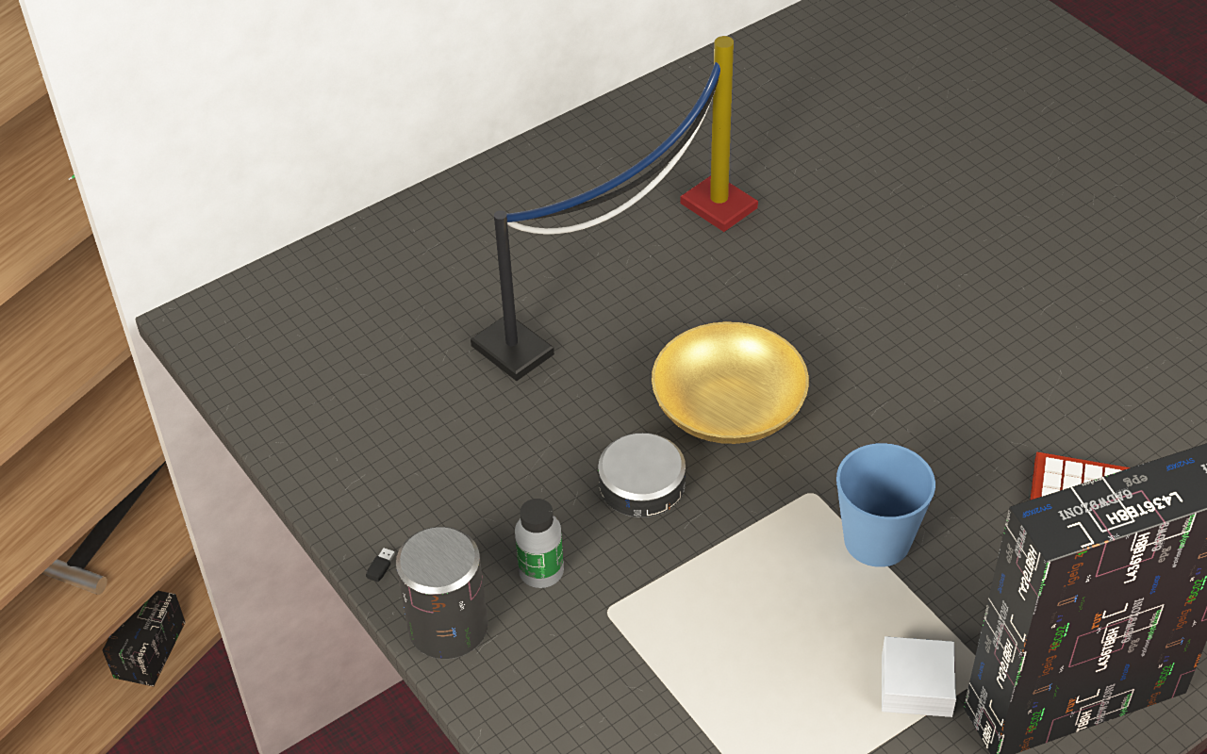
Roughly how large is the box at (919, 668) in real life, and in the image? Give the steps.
True size ~ 6.6 cm
Opposite edges: (916, 713), (921, 639)
Size in pixels = sqrt((921 - 916)**2 + (713 - 639)**2) = 74 px
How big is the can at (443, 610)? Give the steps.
True size ~ 12.5 cm
Opposite edges: (433, 527), (450, 658)
Size in pixels = sqrt((450 - 433)**2 + (658 - 527)**2) = 132 px
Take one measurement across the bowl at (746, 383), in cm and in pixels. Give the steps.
True size ~ 15.8 cm
Opposite edges: (652, 383), (808, 383)
Size in pixels = 808 - 652 = 156 px
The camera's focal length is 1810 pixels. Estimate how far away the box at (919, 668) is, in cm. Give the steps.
Distance from the camera = focal length * true size / size in pixels = 1810 * 6.6 / 74 = 161.4 cm
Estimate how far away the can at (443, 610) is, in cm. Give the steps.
Distance from the camera = focal length * true size / size in pixels = 1810 * 12.5 / 132 = 171.4 cm
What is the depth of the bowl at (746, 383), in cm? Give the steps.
Distance from the camera = focal length * true size / size in pixels = 1810 * 15.8 / 156 = 183.3 cm
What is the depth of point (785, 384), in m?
1.852
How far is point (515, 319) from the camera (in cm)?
187.3
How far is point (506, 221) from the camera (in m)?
1.771
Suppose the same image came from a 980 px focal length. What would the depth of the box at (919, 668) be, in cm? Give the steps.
Distance from the camera = focal length * true size / size in pixels = 980 * 6.6 / 74 = 87.4 cm
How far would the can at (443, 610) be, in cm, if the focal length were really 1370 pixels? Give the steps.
Distance from the camera = focal length * true size / size in pixels = 1370 * 12.5 / 132 = 129.7 cm
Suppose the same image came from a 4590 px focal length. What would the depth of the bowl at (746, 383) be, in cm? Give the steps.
Distance from the camera = focal length * true size / size in pixels = 4590 * 15.8 / 156 = 464.9 cm
